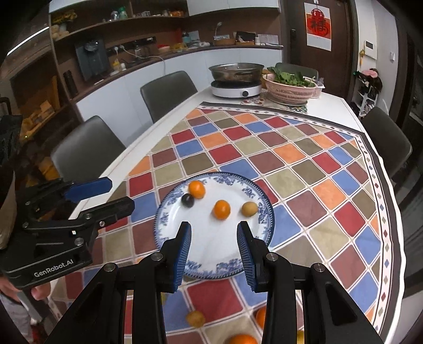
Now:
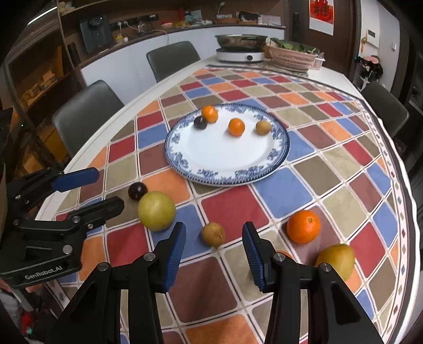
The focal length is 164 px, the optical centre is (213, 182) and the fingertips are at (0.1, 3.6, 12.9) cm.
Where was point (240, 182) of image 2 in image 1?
[220, 277]
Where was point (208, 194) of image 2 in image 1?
[193, 282]
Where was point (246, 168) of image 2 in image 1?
[227, 261]
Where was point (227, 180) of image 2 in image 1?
[208, 275]
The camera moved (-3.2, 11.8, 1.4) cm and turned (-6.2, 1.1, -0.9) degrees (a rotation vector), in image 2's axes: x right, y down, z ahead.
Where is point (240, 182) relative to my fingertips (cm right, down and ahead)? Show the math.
Match in image 1: (220, 277)
Lens distortion: too large to triangulate
Depth ≈ 21.3 cm
Right of the camera = (x - centre x) * depth / focal length = (240 - 213) * 21.3 / 164 = 3.5 cm
Down from the camera = (y - centre y) * depth / focal length = (182 - 182) * 21.3 / 164 = 0.0 cm
Offset = (right, down, depth) - fingertips = (3.5, 0.0, 21.3) - (0.1, 3.6, 12.9) = (3.4, -3.6, 8.4) cm
Between the fingers? no
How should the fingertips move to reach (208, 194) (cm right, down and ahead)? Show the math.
Match in image 1: (193, 282)
Lens distortion: too large to triangulate
Depth ≈ 22.4 cm
Right of the camera = (x - centre x) * depth / focal length = (208 - 213) * 22.4 / 164 = -0.7 cm
Down from the camera = (y - centre y) * depth / focal length = (194 - 182) * 22.4 / 164 = 1.6 cm
Offset = (right, down, depth) - fingertips = (-0.7, 1.6, 22.4) - (0.1, 3.6, 12.9) = (-0.8, -2.0, 9.5) cm
Between the fingers? no
